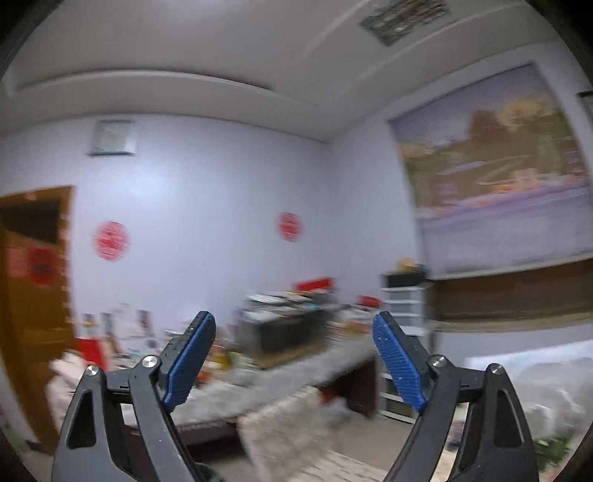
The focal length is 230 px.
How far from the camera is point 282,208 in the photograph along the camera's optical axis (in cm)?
196.6

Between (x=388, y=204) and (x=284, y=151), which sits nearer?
(x=388, y=204)

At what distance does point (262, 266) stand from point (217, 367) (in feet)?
2.857

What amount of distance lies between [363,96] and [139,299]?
233.4cm

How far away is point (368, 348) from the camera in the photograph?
154.2 centimetres

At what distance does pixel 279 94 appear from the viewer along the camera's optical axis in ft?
5.053

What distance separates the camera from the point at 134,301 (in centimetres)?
118.9

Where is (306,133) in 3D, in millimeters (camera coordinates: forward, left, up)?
(2183, -128, 1246)

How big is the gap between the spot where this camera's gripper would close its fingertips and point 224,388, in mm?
1100

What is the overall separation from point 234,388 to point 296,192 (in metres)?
1.692

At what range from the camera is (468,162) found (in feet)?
3.822

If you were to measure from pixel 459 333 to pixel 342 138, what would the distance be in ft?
7.062

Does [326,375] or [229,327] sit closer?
[326,375]

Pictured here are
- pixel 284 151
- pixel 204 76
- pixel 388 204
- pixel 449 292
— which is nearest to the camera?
pixel 204 76

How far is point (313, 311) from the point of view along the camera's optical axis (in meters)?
1.388

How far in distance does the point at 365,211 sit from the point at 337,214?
1.203ft

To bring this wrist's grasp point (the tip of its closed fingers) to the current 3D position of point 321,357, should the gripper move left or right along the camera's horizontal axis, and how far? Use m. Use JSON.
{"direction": "right", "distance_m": 0.166}

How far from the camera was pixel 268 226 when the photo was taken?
1.855 meters

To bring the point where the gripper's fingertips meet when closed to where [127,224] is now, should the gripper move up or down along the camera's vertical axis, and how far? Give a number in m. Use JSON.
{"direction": "up", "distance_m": 0.215}

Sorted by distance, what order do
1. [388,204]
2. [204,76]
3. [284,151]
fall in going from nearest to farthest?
1. [204,76]
2. [388,204]
3. [284,151]

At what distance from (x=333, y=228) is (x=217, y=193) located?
118.8 cm

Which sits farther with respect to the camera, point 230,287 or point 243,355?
point 230,287

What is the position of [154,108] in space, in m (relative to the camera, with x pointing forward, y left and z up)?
(1.337, 1.158, 1.184)

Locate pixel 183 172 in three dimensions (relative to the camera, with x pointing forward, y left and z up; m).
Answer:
(1.514, 0.843, 0.597)

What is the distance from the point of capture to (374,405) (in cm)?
151.3

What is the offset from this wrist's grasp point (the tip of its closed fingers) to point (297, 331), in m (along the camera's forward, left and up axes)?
(1.168, -0.015, -0.439)

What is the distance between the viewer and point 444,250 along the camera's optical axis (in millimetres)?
1410
